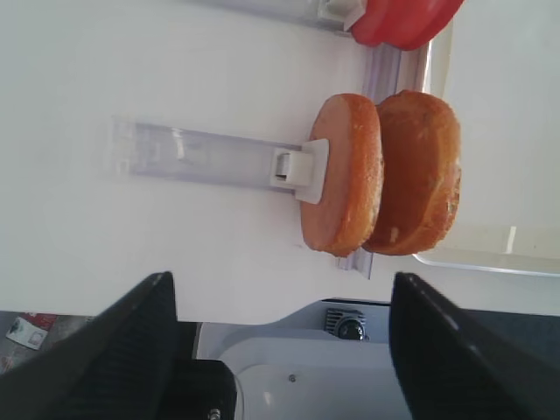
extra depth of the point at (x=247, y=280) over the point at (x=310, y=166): 4.1 centimetres
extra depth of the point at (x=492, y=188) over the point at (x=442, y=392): 24.3 centimetres
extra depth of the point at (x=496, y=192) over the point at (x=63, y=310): 6.0 centimetres
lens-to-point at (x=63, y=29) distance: 26.3 centimetres
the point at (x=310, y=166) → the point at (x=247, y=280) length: 9.6 centimetres
